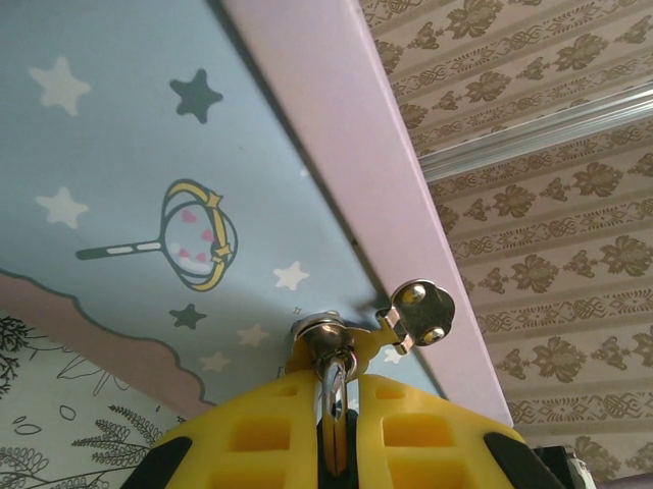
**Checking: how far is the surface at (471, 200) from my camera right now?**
The depth is 764 millimetres.

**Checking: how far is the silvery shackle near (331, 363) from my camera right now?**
The depth is 82 millimetres.

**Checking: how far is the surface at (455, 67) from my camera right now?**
The depth is 607 millimetres.

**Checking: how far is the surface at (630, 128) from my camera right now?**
The depth is 677 millimetres.

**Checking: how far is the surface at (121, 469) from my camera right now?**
The depth is 123 millimetres.

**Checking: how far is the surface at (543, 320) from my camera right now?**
The depth is 635 millimetres.

